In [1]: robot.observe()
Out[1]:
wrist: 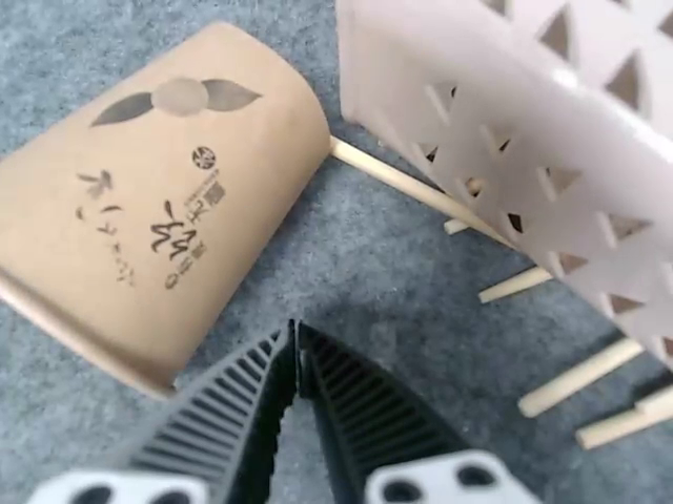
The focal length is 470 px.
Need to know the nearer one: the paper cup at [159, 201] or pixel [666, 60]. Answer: pixel [666, 60]
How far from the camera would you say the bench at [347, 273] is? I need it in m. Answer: 0.158 m
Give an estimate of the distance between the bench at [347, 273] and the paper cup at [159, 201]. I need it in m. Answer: 0.070 m
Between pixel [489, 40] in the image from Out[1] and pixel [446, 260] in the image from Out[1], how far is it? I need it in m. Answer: 0.080 m
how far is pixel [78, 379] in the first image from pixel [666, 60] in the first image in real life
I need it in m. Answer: 0.174 m
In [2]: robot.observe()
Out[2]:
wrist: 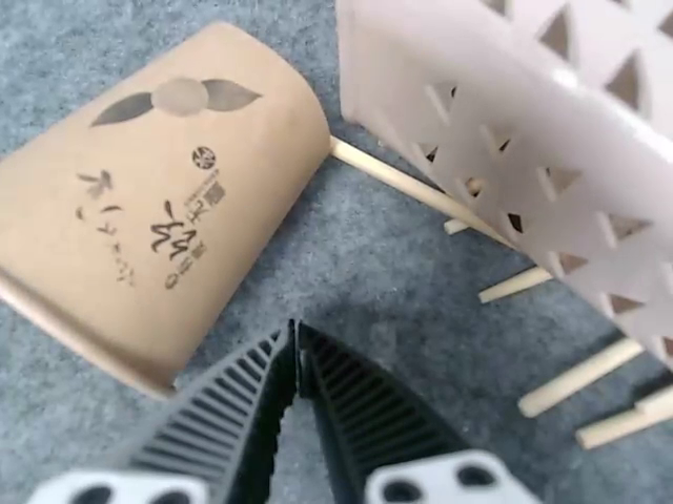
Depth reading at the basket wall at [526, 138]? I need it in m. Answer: 0.102 m
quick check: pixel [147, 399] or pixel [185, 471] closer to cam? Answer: pixel [185, 471]
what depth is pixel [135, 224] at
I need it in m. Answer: 0.103 m
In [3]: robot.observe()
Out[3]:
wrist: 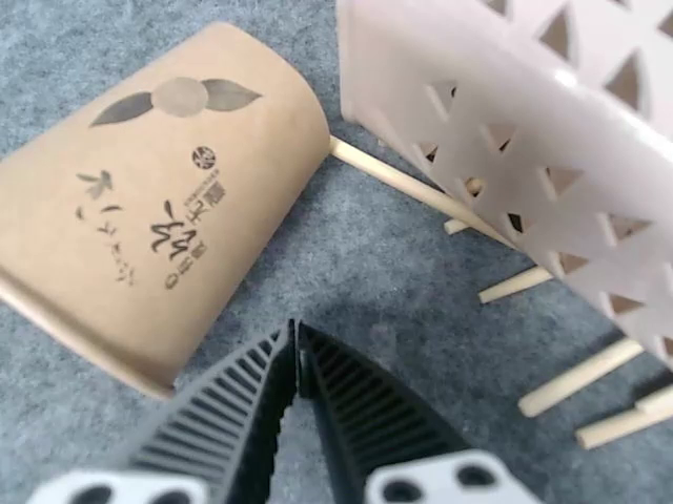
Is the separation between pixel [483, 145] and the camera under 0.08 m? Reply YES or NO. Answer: NO
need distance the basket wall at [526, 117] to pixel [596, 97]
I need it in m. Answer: 0.014 m
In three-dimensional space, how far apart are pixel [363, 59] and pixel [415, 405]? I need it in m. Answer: 0.090 m
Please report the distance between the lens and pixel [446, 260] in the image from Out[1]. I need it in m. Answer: 0.158 m
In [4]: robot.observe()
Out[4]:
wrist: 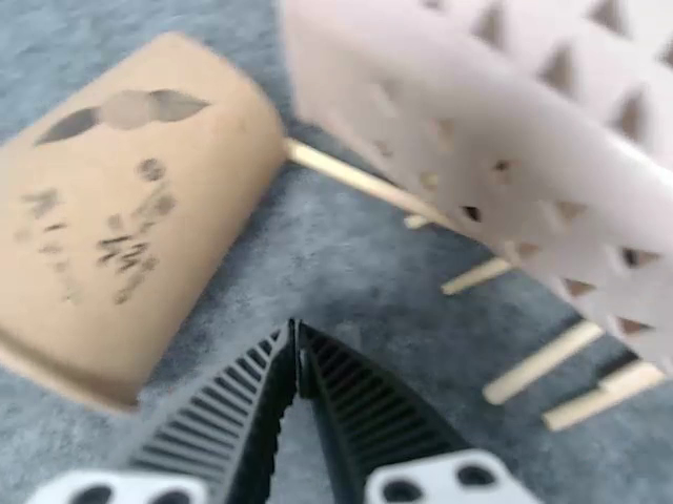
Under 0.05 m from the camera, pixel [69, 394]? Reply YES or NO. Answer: NO
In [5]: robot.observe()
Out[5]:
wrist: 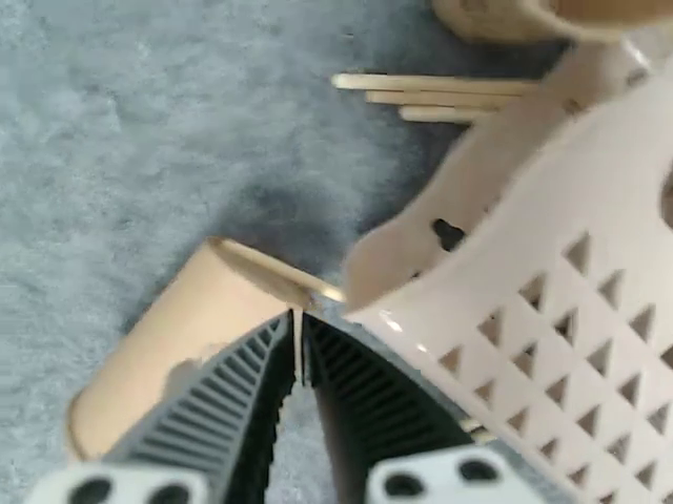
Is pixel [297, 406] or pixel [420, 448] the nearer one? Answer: pixel [420, 448]
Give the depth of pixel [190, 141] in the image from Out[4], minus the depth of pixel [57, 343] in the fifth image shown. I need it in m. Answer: -0.108 m
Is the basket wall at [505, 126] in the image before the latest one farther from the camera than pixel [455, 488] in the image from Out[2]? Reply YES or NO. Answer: YES
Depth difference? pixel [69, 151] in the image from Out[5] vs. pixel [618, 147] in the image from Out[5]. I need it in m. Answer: 0.079 m
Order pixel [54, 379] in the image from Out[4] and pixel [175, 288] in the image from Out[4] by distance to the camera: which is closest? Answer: pixel [54, 379] in the image from Out[4]
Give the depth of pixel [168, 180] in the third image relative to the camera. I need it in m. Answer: 0.108 m
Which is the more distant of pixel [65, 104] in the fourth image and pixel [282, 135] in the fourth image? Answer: pixel [282, 135] in the fourth image
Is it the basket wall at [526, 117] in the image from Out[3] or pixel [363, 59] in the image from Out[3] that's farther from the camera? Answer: pixel [363, 59] in the image from Out[3]
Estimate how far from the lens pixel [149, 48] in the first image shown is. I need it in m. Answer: 0.189 m
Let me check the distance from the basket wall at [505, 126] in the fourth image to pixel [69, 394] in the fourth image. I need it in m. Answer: 0.105 m
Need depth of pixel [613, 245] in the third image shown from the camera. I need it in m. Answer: 0.108 m
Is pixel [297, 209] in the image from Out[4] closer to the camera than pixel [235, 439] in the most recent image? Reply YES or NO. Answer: NO
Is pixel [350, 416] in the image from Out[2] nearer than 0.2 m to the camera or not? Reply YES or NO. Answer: YES
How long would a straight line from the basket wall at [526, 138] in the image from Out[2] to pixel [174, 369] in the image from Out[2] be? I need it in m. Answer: 0.096 m
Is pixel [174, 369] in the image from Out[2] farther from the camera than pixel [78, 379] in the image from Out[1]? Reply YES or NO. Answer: NO
